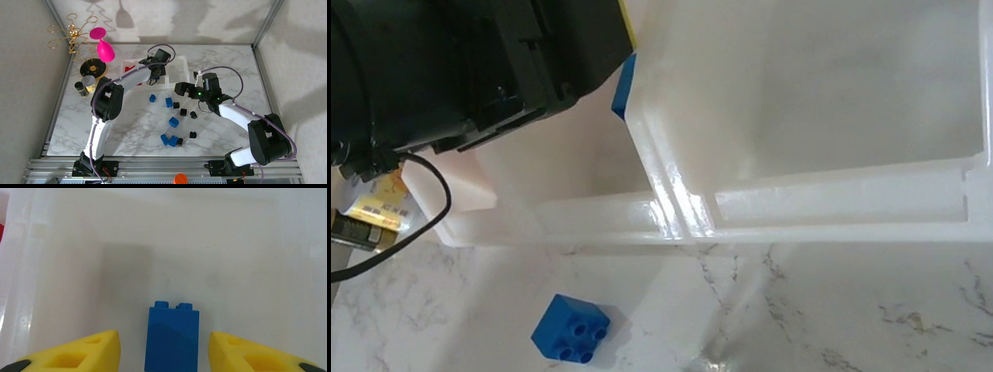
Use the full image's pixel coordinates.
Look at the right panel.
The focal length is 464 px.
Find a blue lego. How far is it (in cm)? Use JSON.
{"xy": [572, 330], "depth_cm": 25.1}
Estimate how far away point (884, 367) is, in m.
0.17
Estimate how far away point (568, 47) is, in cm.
17.8
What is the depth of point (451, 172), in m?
0.37
